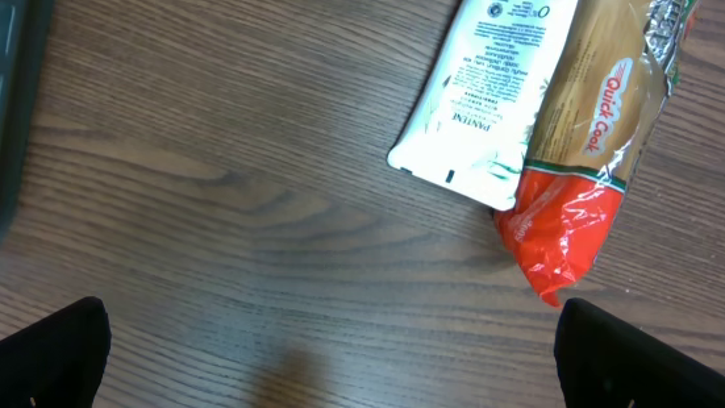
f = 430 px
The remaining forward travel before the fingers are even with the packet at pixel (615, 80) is 13.7 cm.
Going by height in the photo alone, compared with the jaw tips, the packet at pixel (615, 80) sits higher.
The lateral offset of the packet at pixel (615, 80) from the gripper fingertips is 14.3 cm right.
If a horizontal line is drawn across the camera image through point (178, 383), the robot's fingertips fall above it.
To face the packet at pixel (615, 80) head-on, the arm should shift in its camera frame up.
